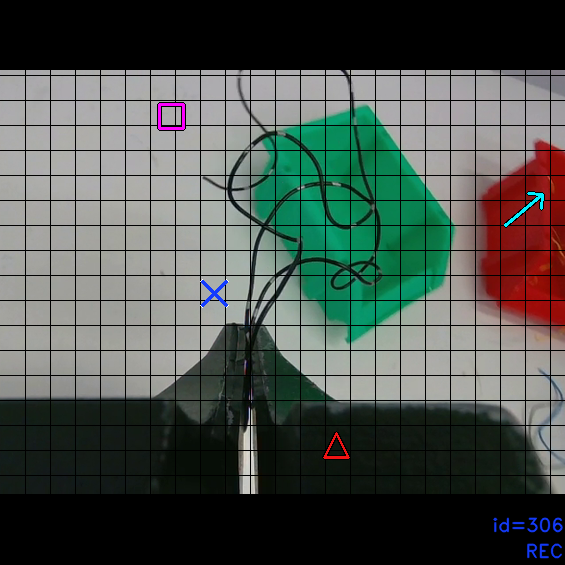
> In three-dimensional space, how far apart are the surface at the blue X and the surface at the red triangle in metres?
0.311m
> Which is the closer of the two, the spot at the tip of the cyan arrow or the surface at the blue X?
the surface at the blue X
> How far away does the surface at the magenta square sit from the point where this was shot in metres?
0.389m
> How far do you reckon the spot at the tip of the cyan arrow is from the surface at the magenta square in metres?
0.382m
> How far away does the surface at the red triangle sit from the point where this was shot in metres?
0.031m
